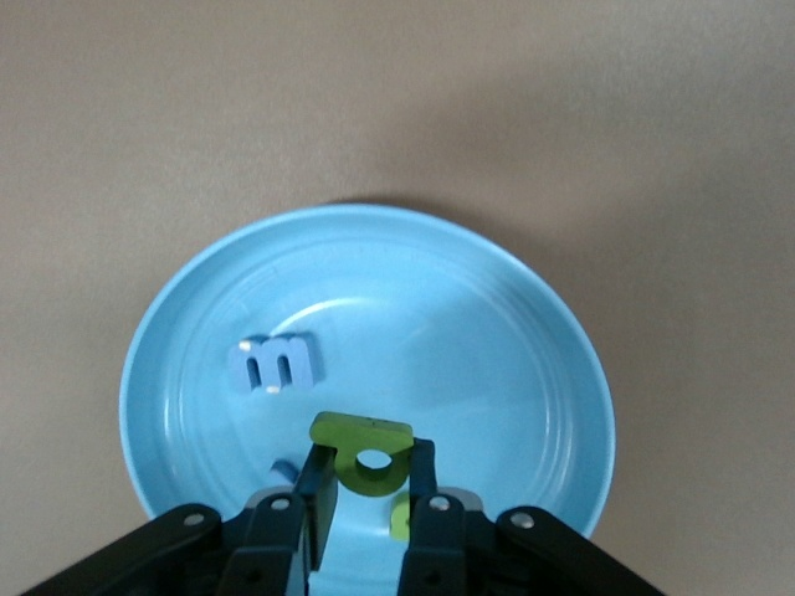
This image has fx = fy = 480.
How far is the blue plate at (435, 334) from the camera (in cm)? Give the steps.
Actual span ≈ 18.0 cm
Edge pixels: (128, 354), (602, 375)
Apparent span = √((602 - 128)² + (375 - 354)²) = 474 px
Distance = focal length · actual span / apparent span = 480 · 18.0 / 474 = 18.2 cm
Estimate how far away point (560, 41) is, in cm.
17.3
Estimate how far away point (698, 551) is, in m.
0.23
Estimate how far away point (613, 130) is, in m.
0.18
